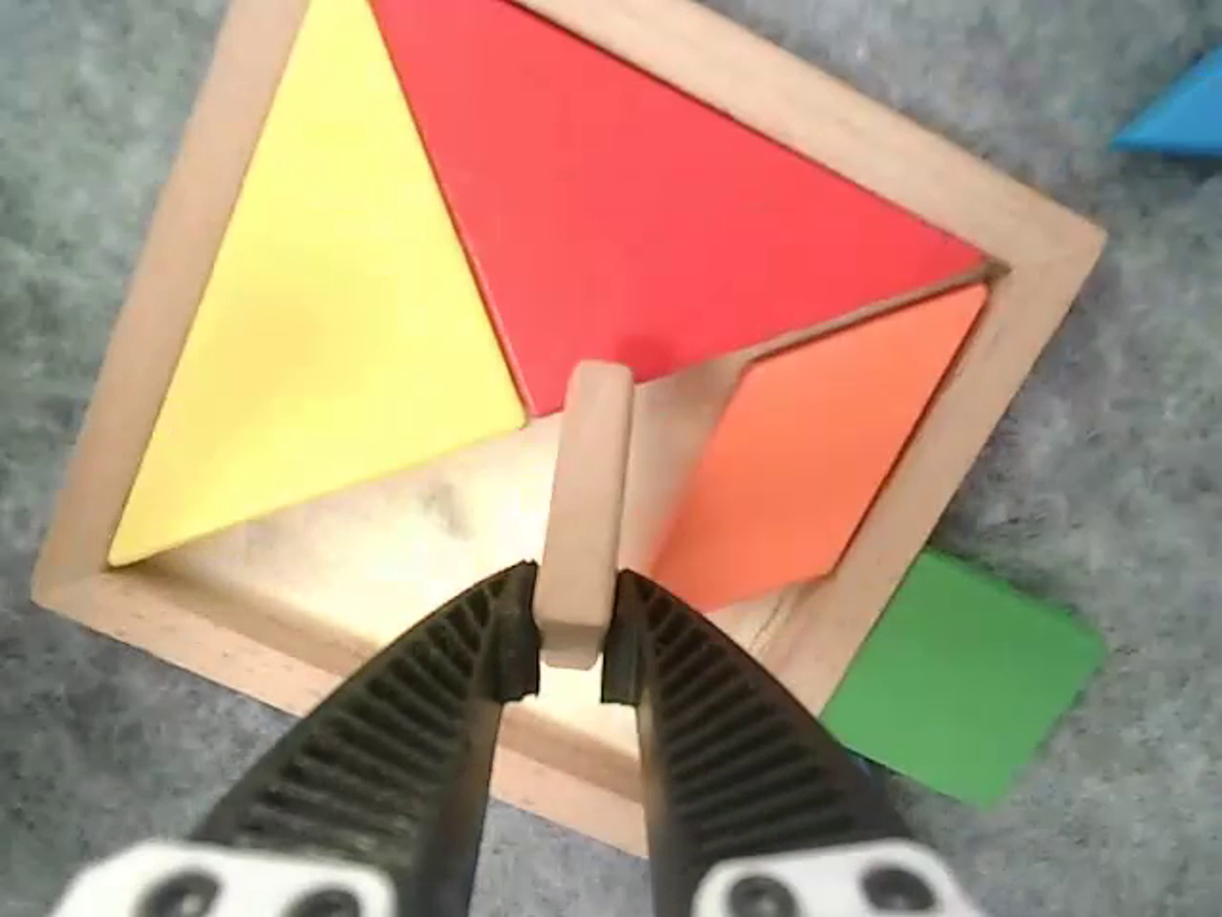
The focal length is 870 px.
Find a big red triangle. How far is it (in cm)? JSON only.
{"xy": [650, 191], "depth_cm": 12.0}
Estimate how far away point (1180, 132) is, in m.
0.12
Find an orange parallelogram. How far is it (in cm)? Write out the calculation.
Location: (821, 449)
Endpoints: (737, 387), (887, 474)
Size in the image = sqrt((887 - 737)^2 + (474 - 387)^2) = 173 px
True size: about 2.6 cm
Distance from the camera = focal length * true size / size in the image = 870 * 2.6 / 173 = 13.1 cm
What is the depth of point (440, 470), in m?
0.14
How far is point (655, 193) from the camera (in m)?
0.12
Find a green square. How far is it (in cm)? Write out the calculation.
Location: (965, 669)
Endpoints: (906, 774), (1020, 591)
Size in the image = sqrt((1020 - 906)^2 + (774 - 591)^2) = 216 px
True size: about 3.5 cm
Distance from the camera = focal length * true size / size in the image = 870 * 3.5 / 216 = 14.1 cm
